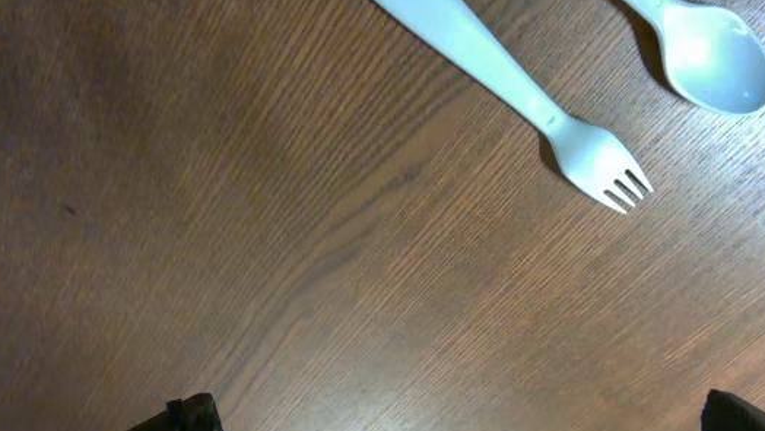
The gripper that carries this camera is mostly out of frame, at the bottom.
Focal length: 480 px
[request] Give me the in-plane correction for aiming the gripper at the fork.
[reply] left by 0.8cm / up by 7.9cm
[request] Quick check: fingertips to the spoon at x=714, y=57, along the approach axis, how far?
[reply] 12.8cm
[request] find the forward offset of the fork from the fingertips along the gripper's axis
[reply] 12.6cm
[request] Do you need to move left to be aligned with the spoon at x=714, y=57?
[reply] no
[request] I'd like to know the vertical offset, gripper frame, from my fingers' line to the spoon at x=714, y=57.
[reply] up by 6.2cm
